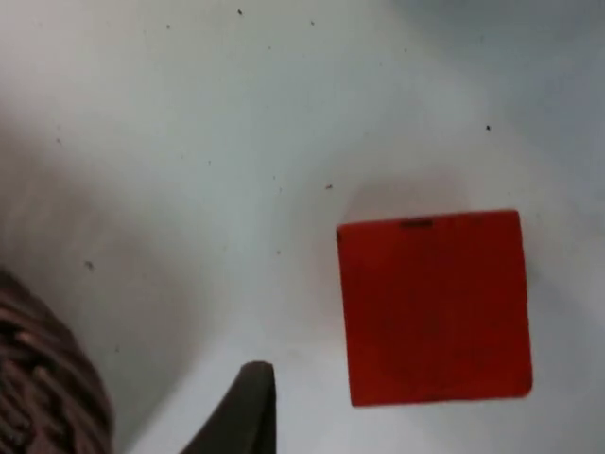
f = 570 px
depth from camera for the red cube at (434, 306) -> About 15.8 cm.
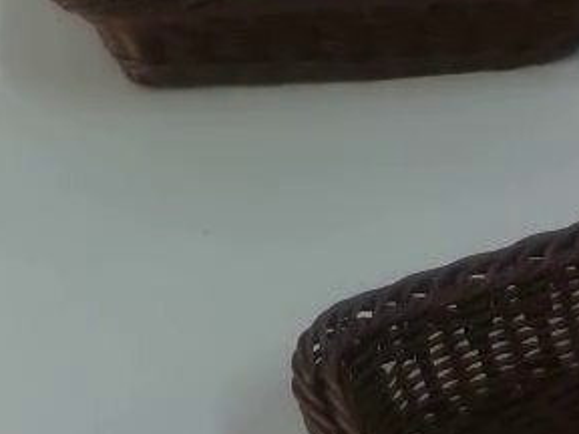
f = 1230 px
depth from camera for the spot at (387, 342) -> About 44.2 cm.
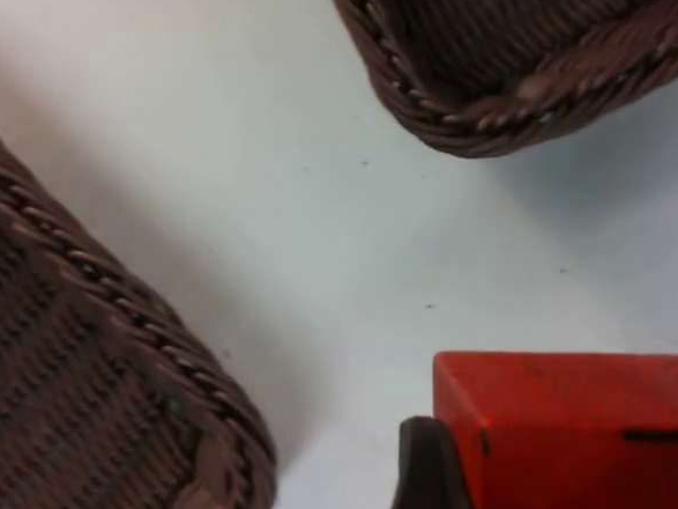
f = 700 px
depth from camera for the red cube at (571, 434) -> About 9.0 cm.
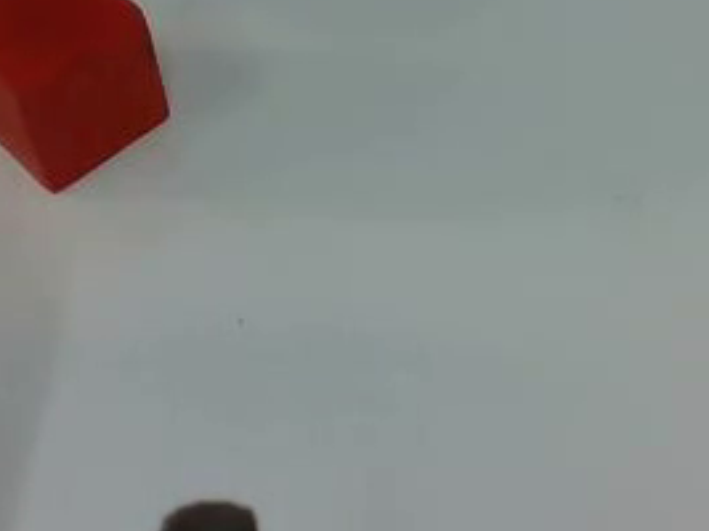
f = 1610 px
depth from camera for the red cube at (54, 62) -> About 47.9 cm.
